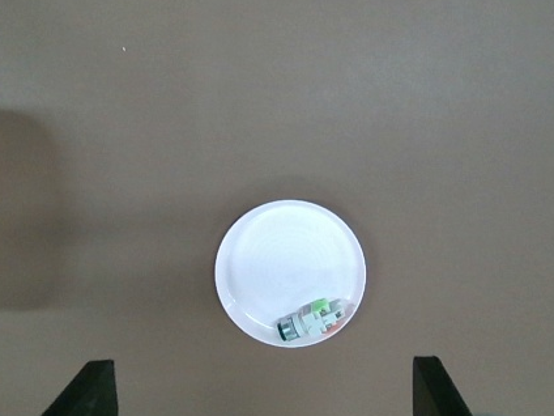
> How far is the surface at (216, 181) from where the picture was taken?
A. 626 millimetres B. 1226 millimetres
A.
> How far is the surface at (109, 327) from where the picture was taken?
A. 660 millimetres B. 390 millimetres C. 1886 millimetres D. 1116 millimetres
A.
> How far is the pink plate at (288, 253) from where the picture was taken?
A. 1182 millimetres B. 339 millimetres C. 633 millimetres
C.
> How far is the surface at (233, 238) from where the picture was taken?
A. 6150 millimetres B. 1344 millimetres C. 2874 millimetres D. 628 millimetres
D.
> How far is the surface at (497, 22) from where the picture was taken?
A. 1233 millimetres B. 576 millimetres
B.
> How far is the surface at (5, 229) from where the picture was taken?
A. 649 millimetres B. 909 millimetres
A.
